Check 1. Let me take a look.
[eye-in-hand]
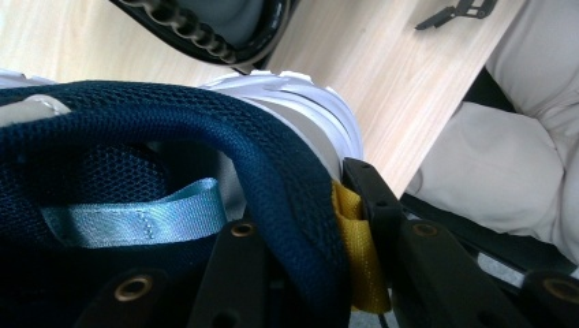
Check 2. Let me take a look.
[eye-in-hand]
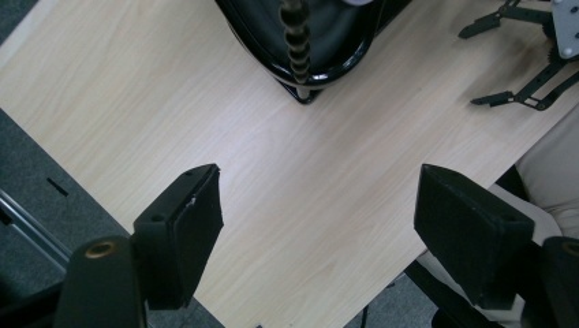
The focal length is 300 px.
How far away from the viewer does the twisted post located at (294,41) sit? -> 17.8 centimetres
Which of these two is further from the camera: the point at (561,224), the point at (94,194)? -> The point at (561,224)
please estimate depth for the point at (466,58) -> 36.8 centimetres
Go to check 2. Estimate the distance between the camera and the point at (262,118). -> 38.5 centimetres
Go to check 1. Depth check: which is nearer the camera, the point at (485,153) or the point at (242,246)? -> The point at (242,246)
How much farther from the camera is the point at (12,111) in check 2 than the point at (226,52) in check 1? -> 14.5 centimetres
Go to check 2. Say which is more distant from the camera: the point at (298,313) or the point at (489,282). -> The point at (298,313)
